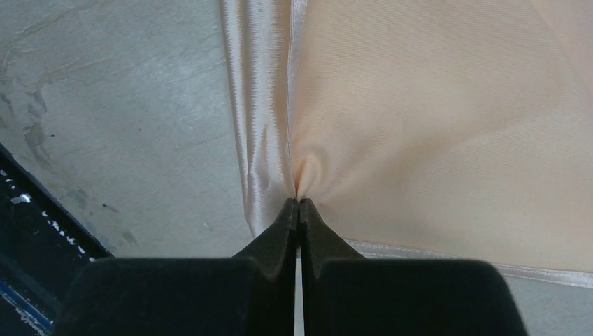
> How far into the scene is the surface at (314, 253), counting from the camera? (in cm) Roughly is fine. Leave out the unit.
8
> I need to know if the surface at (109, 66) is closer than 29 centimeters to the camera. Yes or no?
yes
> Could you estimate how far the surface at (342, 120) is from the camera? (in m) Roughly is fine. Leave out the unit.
0.15
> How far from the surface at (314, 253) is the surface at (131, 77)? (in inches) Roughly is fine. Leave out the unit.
5
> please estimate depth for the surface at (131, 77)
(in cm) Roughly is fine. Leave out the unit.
15
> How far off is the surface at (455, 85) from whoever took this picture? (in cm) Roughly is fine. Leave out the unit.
14
